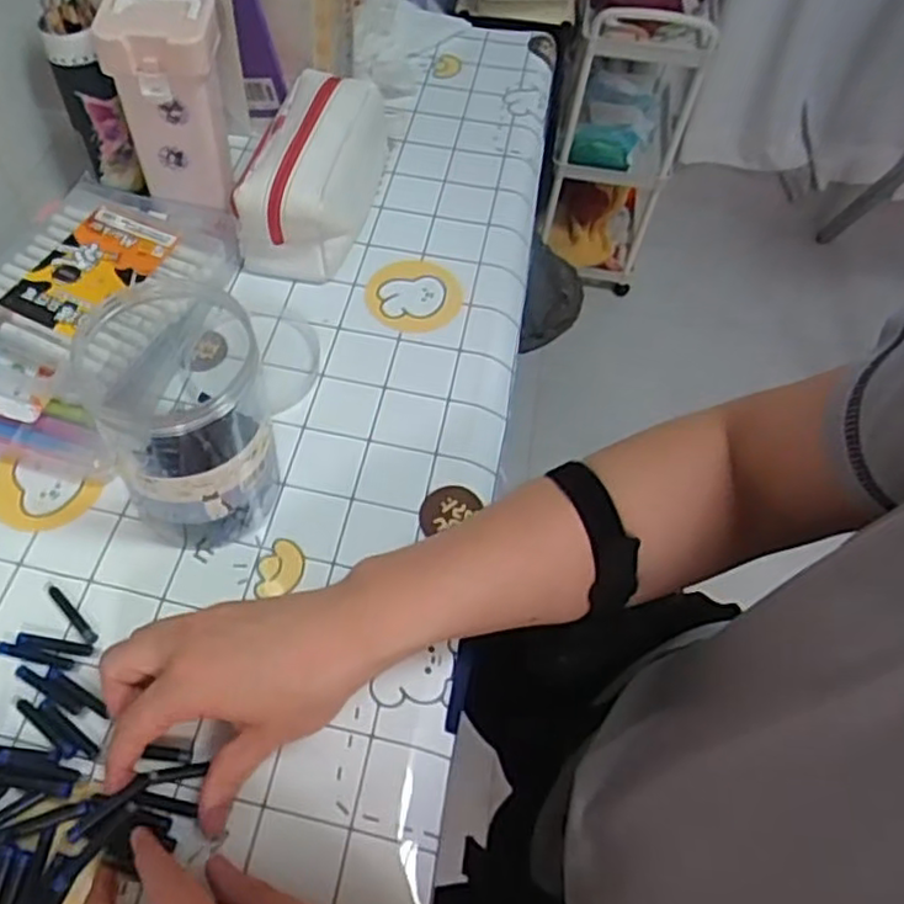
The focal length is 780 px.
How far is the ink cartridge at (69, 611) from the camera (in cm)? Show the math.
Endpoints: (49, 585), (94, 644)
Actual span: about 4.6 cm
Span in pixels = sqrt((94 - 49)^2 + (644 - 585)^2) = 74 px
Depth = focal length * actual span / span in pixels = 780 * 4.6 / 74 = 48.5 cm
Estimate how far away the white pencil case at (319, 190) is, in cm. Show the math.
Endpoints: (362, 80), (265, 275)
Actual span: about 18.7 cm
Span in pixels = sqrt((362 - 265)^2 + (275 - 80)^2) = 218 px
Depth = focal length * actual span / span in pixels = 780 * 18.7 / 218 = 66.9 cm
